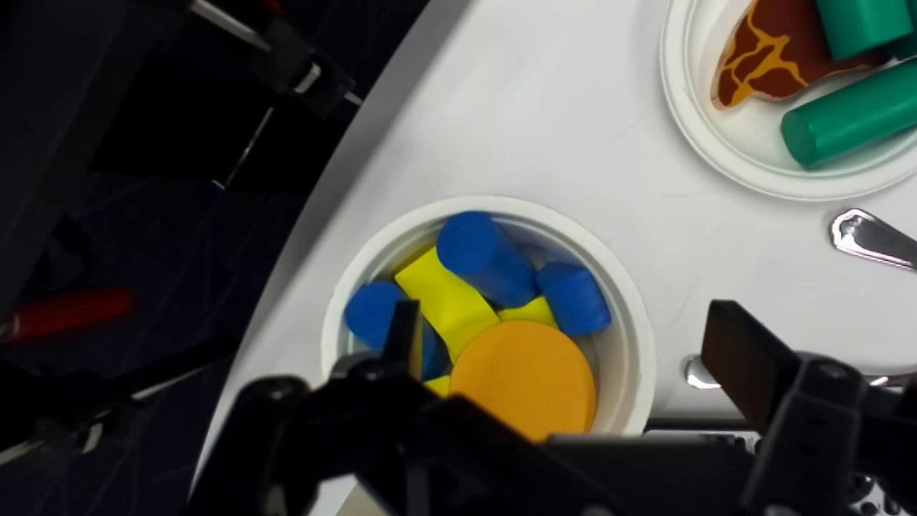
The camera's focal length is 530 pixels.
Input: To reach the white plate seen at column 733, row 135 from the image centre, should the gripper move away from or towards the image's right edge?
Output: towards
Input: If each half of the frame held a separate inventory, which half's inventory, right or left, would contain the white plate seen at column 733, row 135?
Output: right
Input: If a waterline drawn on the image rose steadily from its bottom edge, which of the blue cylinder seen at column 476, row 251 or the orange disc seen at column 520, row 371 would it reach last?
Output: the blue cylinder
